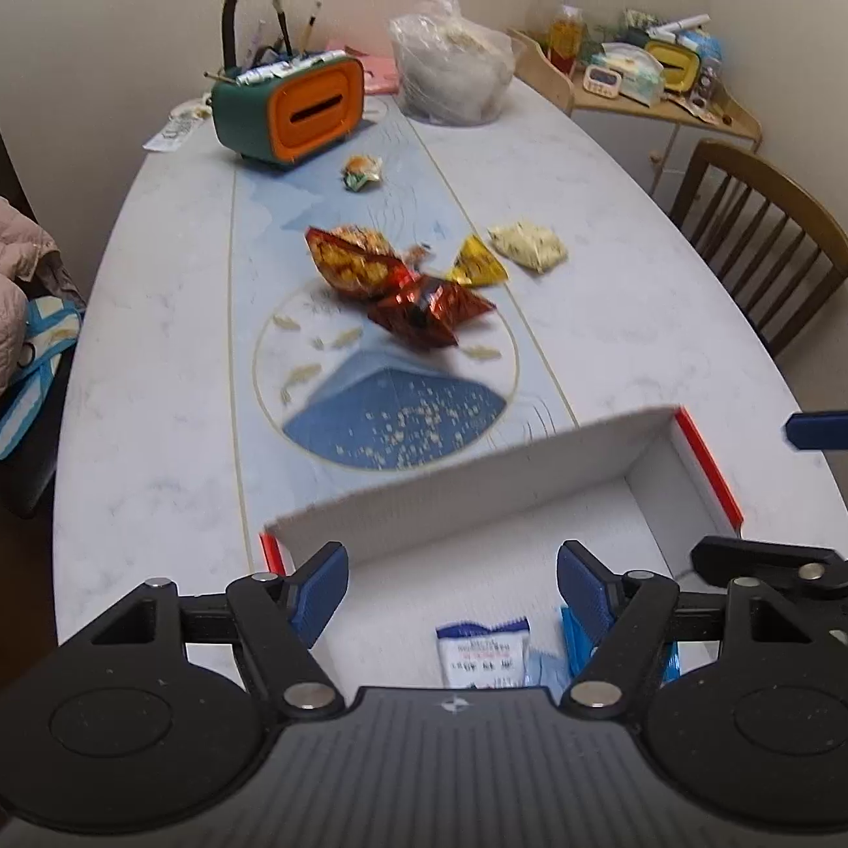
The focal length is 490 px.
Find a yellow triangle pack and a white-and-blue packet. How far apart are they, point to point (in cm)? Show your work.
Yellow triangle pack: pixel (479, 265), depth ≈ 48.0 cm
White-and-blue packet: pixel (482, 653), depth ≈ 30.4 cm
Gap across the image ≈ 32.0 cm
Depth gap = 48.0 - 30.4 = 17.6 cm
Straight-line distance = sqrt(gap across the image^2 + depth gap^2) = sqrt(32.0^2 + 17.6^2) = 36.5 cm
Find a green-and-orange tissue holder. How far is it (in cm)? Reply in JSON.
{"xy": [289, 111], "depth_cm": 52.1}
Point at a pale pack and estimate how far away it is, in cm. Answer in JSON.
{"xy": [531, 245], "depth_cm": 49.5}
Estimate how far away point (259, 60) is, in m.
0.51
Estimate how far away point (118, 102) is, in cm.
71.0
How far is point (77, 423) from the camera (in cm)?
37.2
